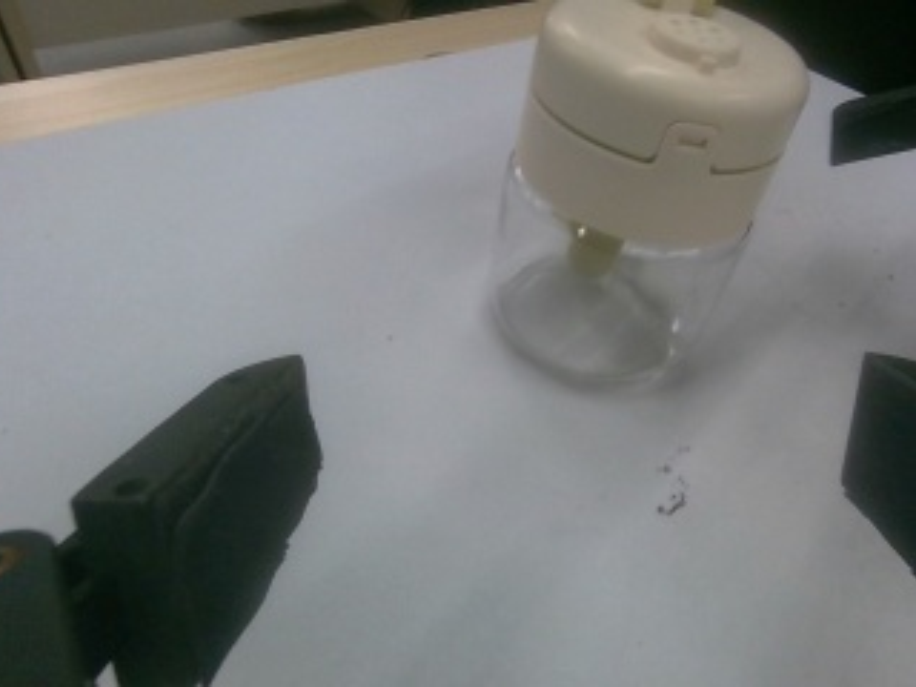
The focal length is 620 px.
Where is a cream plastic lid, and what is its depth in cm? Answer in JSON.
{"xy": [668, 87], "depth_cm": 15.3}
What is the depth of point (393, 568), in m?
0.17
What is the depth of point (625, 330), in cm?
21.1
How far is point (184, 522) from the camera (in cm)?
6.1
